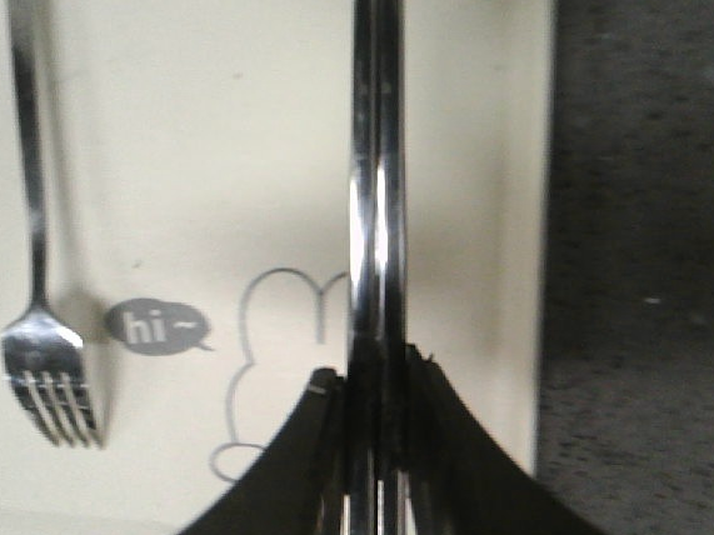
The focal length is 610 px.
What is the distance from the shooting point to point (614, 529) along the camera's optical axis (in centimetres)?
19.4

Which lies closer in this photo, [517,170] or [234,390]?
[517,170]

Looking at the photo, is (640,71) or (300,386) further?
(300,386)

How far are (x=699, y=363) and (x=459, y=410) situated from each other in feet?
0.402

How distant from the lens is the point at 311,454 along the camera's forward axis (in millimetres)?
84

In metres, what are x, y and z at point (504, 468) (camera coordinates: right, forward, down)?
(0.019, 0.080, 0.026)

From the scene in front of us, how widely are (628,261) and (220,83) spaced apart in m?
0.129

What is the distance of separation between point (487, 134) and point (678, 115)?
2.09 inches

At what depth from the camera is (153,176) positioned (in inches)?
7.23

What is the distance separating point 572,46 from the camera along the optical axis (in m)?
0.170

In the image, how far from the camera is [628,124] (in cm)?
17.2

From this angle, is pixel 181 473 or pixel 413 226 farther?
pixel 181 473

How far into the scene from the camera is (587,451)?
0.190 m

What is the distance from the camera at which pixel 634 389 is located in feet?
0.608

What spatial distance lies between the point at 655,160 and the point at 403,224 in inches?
3.84

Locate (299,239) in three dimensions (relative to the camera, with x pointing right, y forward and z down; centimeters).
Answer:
(-1.7, 18.4, -0.8)

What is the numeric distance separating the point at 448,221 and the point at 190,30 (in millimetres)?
92

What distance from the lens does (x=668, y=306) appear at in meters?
0.180

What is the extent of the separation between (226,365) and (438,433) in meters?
0.117

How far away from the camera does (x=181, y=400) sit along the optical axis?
19.6cm

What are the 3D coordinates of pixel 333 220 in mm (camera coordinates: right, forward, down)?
(-7, 182, -14)
